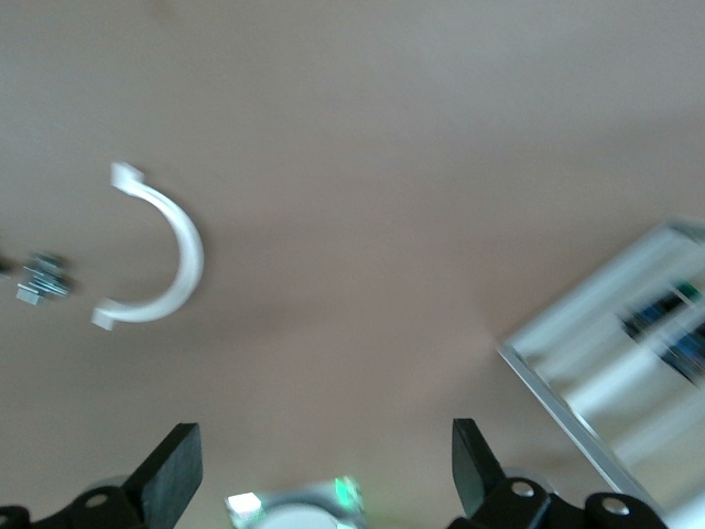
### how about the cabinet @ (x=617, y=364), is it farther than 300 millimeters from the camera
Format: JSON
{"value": true}

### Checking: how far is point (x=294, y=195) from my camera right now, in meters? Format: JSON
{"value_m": 0.495}

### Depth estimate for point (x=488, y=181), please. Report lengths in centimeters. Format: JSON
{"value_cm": 50.8}

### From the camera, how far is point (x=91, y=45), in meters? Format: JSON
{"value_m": 0.430}

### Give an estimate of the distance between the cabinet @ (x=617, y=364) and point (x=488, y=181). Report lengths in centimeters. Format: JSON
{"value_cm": 24.1}

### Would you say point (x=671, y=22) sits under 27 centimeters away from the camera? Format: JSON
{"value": false}

